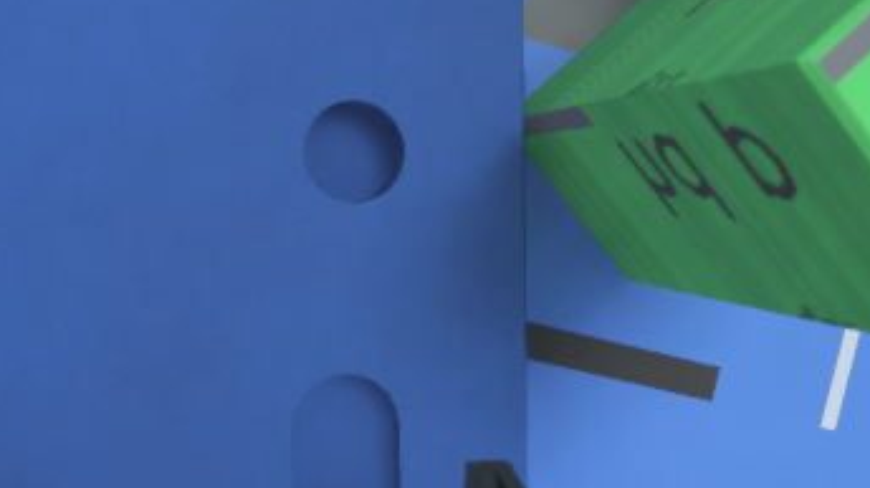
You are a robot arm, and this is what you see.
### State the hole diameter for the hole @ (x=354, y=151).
About 1.2 centimetres.

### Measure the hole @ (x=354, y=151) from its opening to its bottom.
About 0.7 centimetres.

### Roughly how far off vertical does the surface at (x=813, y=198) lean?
About 0 deg.

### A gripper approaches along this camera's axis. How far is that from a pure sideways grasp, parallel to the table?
About 78 deg.

